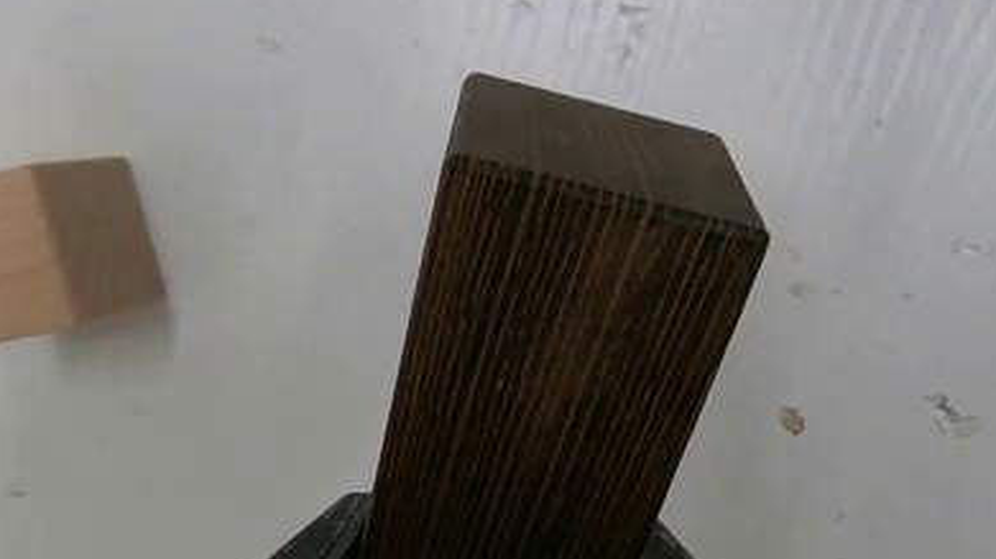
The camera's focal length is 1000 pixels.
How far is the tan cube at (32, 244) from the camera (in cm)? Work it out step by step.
True size ≈ 2.9 cm
Edges: (13, 169), (54, 330)
Size in the image = √((54 − 13)² + (330 − 169)²) = 166 px
Depth = focal length × true size ÷ size in the image = 1000 × 2.9 ÷ 166 = 17.5 cm
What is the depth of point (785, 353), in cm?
18.3
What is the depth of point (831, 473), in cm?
18.8
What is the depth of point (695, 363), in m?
0.095
